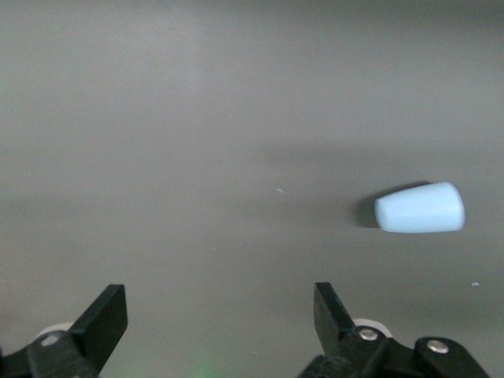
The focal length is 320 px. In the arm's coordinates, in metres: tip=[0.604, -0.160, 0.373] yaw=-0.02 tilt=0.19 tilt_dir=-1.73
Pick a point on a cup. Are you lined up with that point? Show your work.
Cup: pixel (430, 208)
Where the gripper would land: (240, 157)
Offset right in the picture: about 0.282 m
Offset up in the picture: about -0.067 m
Picture right, in the arm's axes = (cos(yaw), sin(yaw)) = (cos(-0.02), sin(-0.02)) = (1.000, -0.020)
Picture up, in the arm's axes = (-sin(yaw), cos(yaw)) = (0.020, 1.000)
Move = offset right * picture right + offset up * picture up = 0.282 * (1.000, -0.020) + (-0.067) * (0.020, 1.000) = (0.281, -0.073) m
Goal = tip + move = (0.604, -0.160) + (0.281, -0.073) = (0.885, -0.233) m
Distance to move = sqrt(0.281^2 + (-0.073)^2) = 0.290 m
Lined up (within 0.02 m)? 0.290 >= 0.02, so no
